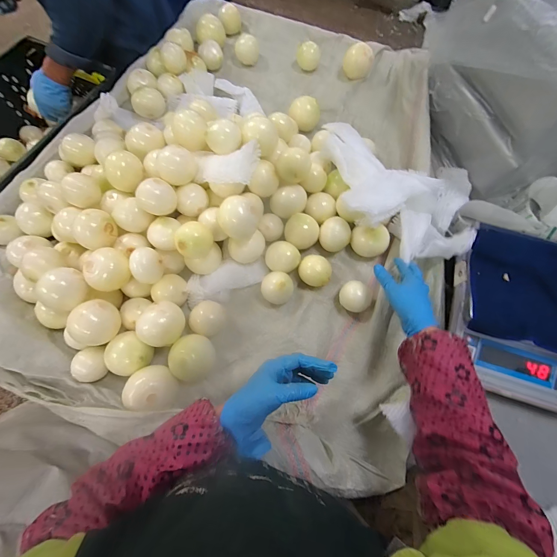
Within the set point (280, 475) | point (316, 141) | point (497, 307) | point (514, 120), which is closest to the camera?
point (280, 475)

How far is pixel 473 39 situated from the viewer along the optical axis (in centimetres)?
55.2

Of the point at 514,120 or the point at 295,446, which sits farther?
the point at 514,120

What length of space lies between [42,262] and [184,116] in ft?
1.25

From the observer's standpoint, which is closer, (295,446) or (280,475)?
(280,475)

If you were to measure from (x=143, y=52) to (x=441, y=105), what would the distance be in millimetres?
832

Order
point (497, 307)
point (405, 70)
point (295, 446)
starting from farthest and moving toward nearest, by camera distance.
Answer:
point (405, 70)
point (497, 307)
point (295, 446)

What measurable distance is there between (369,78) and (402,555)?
3.429 ft

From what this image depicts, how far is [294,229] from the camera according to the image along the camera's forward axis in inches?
23.36

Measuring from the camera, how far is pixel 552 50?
0.44m

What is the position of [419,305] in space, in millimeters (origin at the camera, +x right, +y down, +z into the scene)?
(227, 44, 445)

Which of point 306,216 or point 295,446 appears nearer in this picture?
point 295,446

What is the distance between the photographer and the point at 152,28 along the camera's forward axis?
2.626ft

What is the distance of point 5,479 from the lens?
633 mm

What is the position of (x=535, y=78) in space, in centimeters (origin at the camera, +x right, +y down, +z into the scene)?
(43.4, -33.7, 46.4)

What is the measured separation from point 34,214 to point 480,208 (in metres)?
1.00

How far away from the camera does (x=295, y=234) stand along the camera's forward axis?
1.947 ft

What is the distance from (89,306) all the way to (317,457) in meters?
0.46

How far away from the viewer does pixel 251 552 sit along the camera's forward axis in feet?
0.60

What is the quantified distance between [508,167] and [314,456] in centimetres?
68.0

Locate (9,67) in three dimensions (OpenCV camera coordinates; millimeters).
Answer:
(-815, -637, 832)

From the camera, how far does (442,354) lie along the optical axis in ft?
1.28

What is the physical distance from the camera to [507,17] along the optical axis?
48.8 cm
